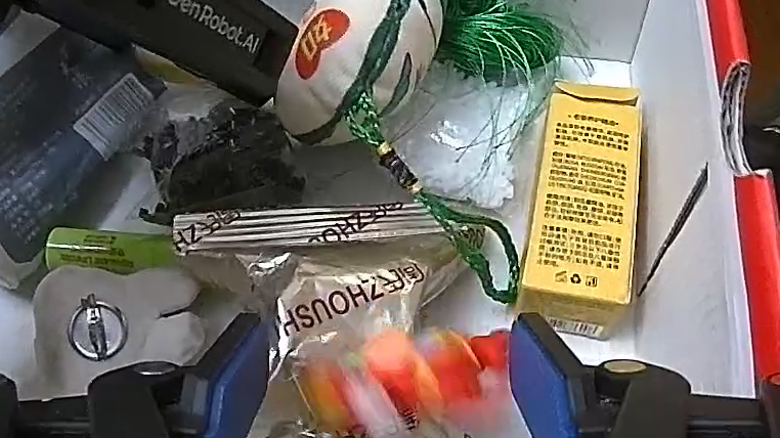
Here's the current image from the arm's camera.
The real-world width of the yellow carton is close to 3 centimetres.
